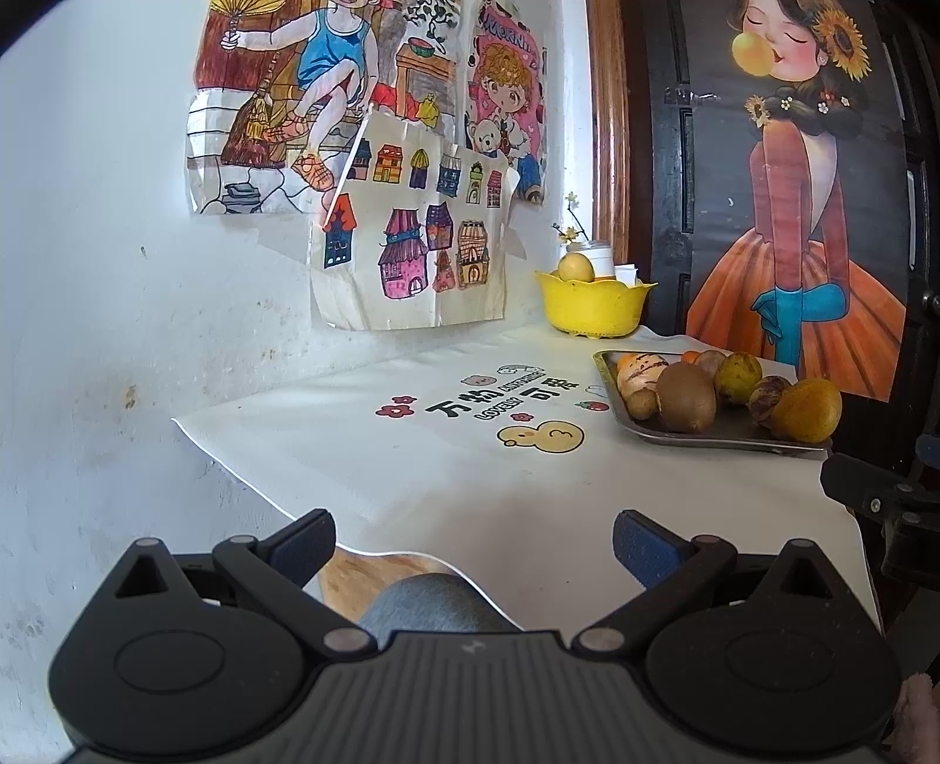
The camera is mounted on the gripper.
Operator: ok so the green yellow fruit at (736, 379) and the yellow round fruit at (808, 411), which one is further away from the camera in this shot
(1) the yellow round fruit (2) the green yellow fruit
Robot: 2
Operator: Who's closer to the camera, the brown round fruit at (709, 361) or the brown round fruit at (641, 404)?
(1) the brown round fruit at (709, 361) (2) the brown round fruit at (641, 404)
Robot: 2
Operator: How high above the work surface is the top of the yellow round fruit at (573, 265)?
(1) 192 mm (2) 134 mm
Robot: 2
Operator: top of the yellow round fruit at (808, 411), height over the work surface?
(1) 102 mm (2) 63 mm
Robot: 2
